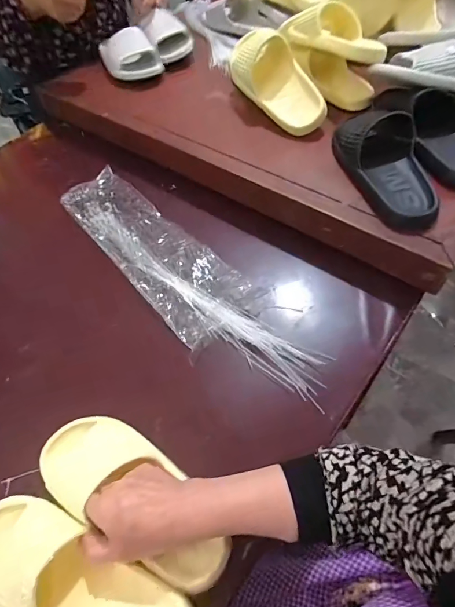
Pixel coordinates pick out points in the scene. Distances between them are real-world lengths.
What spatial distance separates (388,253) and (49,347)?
507 mm

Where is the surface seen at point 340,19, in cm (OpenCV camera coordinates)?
(21.7, -54.6, 70.7)

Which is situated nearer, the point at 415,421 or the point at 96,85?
the point at 96,85

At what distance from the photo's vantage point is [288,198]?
0.60 m

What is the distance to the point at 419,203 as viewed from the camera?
1.764ft

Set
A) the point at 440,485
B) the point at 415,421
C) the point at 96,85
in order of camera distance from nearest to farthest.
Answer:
the point at 440,485
the point at 96,85
the point at 415,421

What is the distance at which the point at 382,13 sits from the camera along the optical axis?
79.9 cm

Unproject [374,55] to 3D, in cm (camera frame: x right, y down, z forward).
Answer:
(26.2, -44.1, 65.2)

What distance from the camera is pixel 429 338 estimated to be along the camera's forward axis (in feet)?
4.55

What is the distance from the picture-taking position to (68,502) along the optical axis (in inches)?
16.07

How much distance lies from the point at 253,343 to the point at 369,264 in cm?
22.1

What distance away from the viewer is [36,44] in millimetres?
883

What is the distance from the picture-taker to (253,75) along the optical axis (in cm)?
69.2

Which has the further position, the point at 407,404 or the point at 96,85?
the point at 407,404

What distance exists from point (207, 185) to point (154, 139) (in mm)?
137

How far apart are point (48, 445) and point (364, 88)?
32.26 inches

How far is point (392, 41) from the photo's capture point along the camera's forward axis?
28.58 inches

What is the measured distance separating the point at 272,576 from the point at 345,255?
0.48 m

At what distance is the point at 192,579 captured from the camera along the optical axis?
1.208 feet

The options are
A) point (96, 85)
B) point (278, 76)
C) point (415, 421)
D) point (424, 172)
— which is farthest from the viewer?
point (415, 421)

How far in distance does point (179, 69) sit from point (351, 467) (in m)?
0.93

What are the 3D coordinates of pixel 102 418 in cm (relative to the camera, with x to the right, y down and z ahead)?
(-16.4, 15.1, 48.1)

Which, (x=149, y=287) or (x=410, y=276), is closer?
(x=410, y=276)
